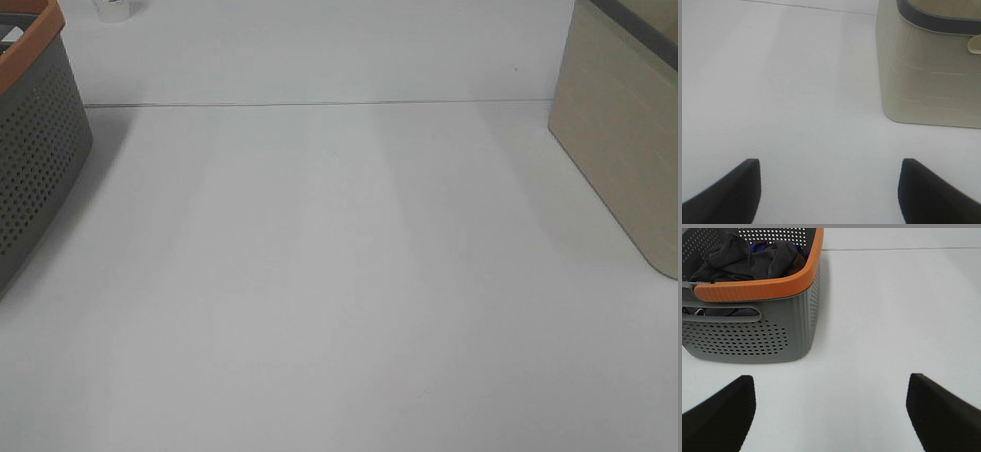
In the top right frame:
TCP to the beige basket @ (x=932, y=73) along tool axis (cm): 23
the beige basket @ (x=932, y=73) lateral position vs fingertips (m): right 0.14
